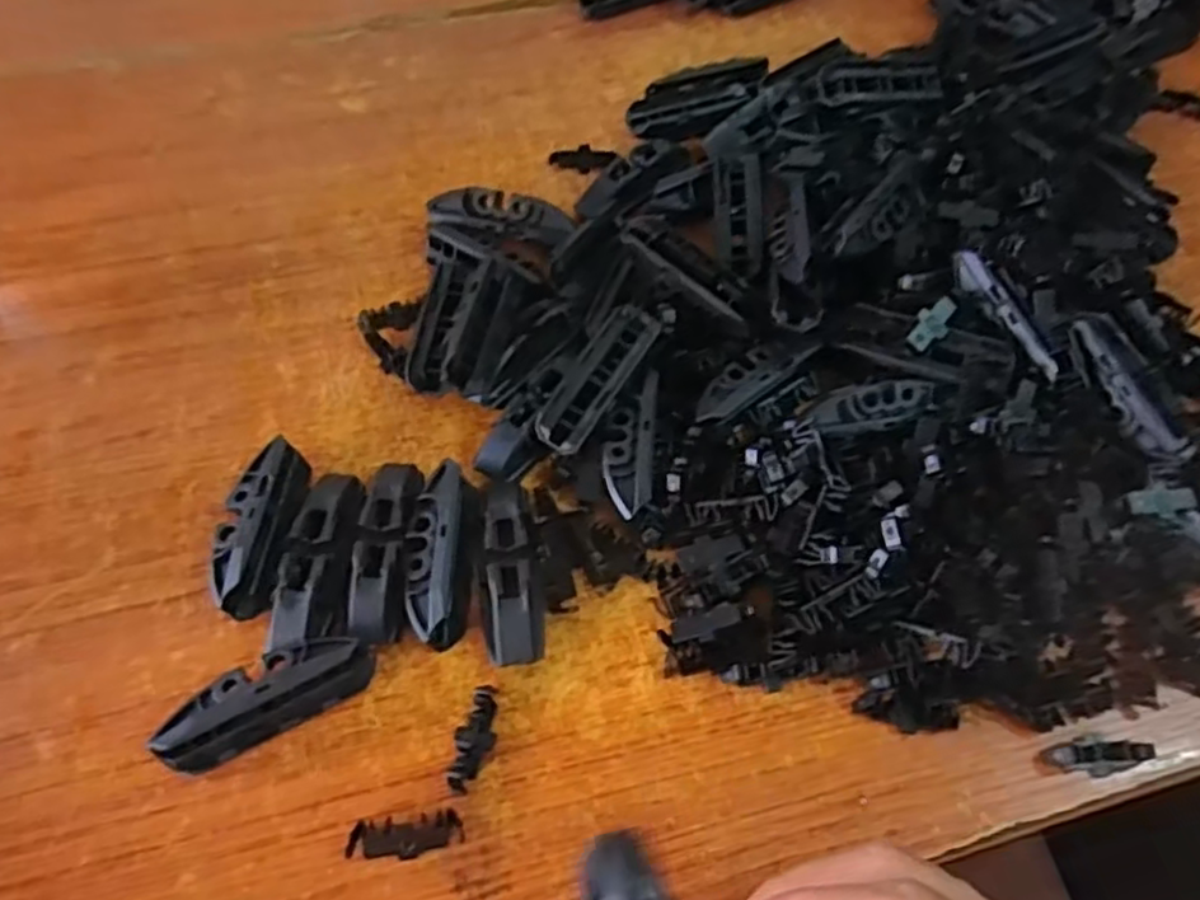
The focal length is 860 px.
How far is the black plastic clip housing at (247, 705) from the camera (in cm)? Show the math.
Endpoints: (152, 754), (366, 644)
True size ≈ 8.1 cm
Size in pixels = √((366 - 152)² + (754 - 644)²) = 241 px
Depth = focal length × true size / size in pixels = 860 × 8.1 / 241 = 28.9 cm
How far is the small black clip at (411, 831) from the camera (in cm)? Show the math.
Endpoints: (345, 845), (464, 830)
True size ≈ 3.8 cm
Size in pixels = √((464 - 345)² + (845 - 830)²) = 120 px
Depth = focal length × true size / size in pixels = 860 × 3.8 / 120 = 27.2 cm
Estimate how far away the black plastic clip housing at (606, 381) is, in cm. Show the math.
Endpoints: (643, 309), (549, 447)
True size ≈ 6.9 cm
Size in pixels = √((643 - 549)² + (447 - 309)²) = 167 px
Depth = focal length × true size / size in pixels = 860 × 6.9 / 167 = 35.5 cm
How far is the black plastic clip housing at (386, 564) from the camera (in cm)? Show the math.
Endpoints: (395, 463), (369, 643)
True size ≈ 6.8 cm
Size in pixels = √((395 - 369)² + (643 - 463)²) = 182 px
Depth = focal length × true size / size in pixels = 860 × 6.8 / 182 = 32.1 cm
